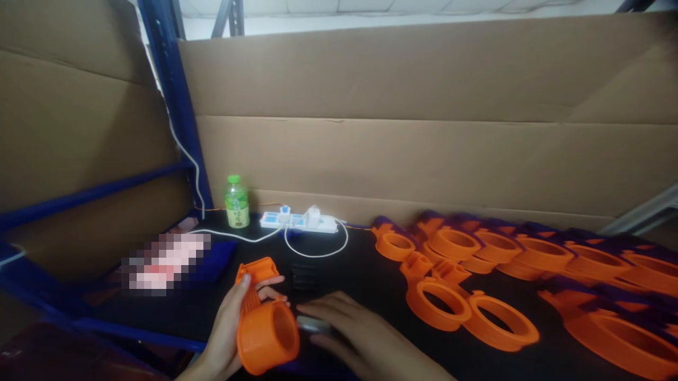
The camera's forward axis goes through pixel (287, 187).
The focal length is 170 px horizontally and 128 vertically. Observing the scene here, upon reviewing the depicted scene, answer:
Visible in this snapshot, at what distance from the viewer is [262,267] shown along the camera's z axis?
0.29 m

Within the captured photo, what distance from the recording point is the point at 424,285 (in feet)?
1.01

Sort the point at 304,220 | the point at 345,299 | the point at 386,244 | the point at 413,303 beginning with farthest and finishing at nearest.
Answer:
the point at 304,220
the point at 386,244
the point at 413,303
the point at 345,299

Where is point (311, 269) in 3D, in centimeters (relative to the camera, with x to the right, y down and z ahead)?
(5.3, 24.3, 37.7)

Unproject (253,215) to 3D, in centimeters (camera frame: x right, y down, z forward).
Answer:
(-11.2, 12.6, 55.8)

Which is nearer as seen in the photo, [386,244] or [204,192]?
[386,244]

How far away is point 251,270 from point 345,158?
38.8 centimetres

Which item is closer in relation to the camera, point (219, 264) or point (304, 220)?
point (219, 264)

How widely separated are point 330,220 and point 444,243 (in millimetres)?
266

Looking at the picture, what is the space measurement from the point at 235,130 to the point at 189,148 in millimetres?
145

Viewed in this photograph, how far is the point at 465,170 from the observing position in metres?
0.42

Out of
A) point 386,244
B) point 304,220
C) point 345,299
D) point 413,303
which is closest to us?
point 345,299

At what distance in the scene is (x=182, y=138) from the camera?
1.433 feet

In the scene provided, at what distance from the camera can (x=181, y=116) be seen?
413 millimetres

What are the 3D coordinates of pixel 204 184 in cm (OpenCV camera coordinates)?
(-26.7, -1.0, 54.4)

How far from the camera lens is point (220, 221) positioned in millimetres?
578

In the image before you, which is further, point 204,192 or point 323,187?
point 204,192

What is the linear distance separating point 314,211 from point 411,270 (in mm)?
276

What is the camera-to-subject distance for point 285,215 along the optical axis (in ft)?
1.74

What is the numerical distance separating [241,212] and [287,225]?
0.459ft

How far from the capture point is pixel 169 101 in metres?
0.39

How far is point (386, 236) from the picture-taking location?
17.12 inches

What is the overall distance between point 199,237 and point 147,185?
1.037ft
